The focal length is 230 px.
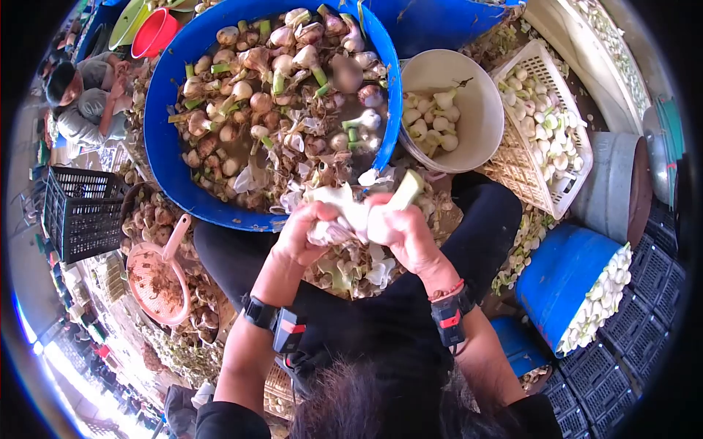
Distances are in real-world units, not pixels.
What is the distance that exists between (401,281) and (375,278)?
4.42 inches

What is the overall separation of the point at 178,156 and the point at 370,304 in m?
0.630

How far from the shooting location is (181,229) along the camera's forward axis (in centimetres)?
39.6

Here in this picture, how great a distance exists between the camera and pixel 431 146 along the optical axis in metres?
0.725

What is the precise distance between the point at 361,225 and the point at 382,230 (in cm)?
2.5

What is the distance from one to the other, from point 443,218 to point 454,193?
0.945 ft

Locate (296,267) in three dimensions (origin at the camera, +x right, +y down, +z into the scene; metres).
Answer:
(-0.073, 0.076, 0.292)

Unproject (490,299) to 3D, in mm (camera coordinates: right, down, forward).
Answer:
(724, 455, 928)

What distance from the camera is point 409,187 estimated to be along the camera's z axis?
0.247m

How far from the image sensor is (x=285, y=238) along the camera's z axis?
285 mm

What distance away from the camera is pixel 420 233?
26.0 cm

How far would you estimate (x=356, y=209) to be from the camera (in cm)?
27.8

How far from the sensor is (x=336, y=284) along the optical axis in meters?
0.603

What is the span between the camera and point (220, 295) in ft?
1.613

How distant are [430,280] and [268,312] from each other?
0.746 ft

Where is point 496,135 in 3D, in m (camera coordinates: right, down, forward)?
(0.369, -0.193, 0.454)

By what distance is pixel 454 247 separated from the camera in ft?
1.385

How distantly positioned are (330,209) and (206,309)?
0.585m
